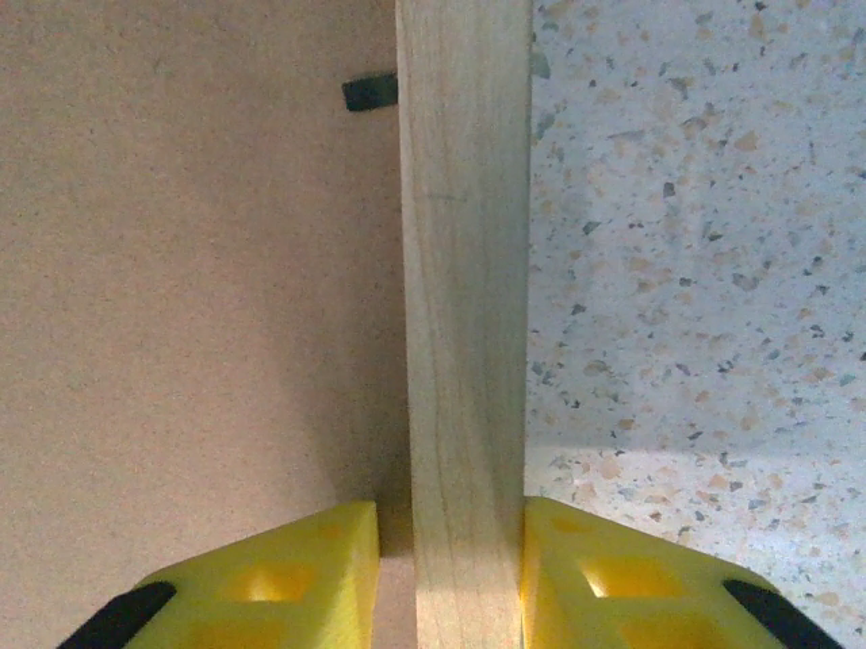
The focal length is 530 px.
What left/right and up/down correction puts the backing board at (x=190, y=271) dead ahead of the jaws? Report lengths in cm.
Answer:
left: 5.1 centimetres / up: 3.5 centimetres
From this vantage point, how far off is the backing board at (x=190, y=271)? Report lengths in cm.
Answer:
about 10.8 centimetres
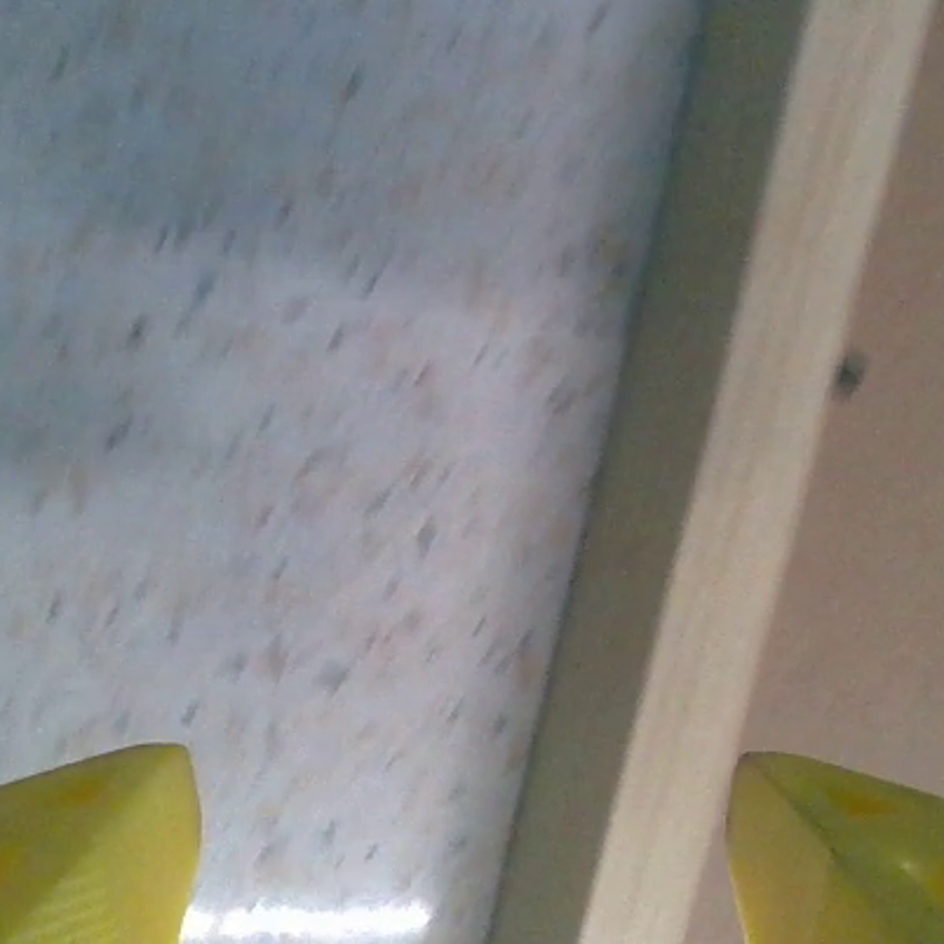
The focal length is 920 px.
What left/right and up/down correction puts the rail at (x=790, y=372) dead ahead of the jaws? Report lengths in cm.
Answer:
right: 4.4 centimetres / up: 2.8 centimetres
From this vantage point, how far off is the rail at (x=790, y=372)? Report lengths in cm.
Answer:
about 12.2 centimetres
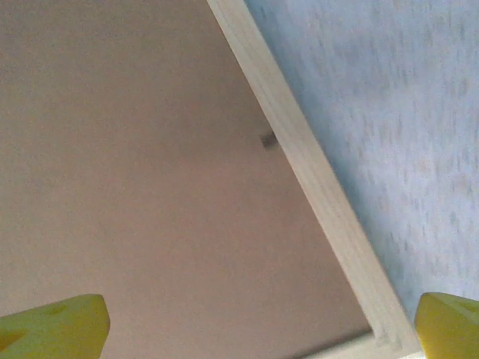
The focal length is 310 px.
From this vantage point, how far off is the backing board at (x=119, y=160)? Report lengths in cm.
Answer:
about 21.3 centimetres
